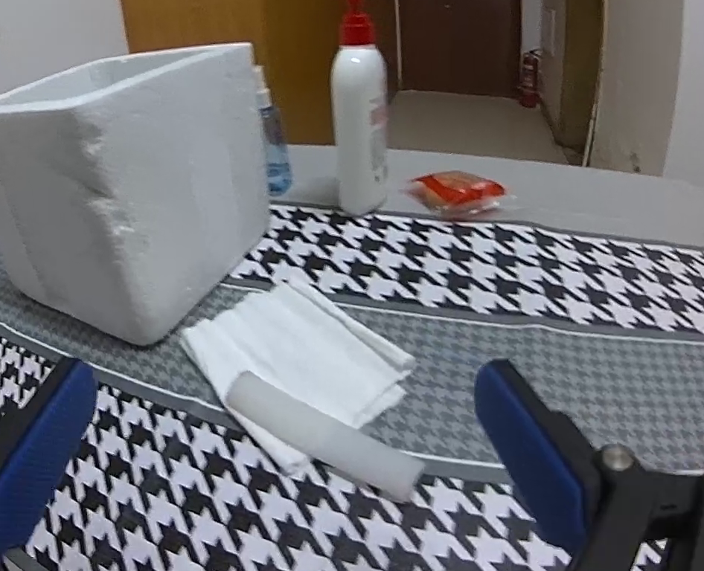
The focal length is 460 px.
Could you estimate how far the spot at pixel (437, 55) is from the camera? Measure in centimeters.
340.1 centimeters
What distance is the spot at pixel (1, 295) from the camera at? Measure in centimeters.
31.0 centimeters
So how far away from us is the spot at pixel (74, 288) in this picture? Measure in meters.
0.257 meters
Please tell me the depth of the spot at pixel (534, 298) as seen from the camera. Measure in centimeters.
30.2 centimeters
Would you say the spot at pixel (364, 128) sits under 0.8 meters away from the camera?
yes
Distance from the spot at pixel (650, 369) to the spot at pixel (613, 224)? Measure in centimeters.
18.2 centimeters
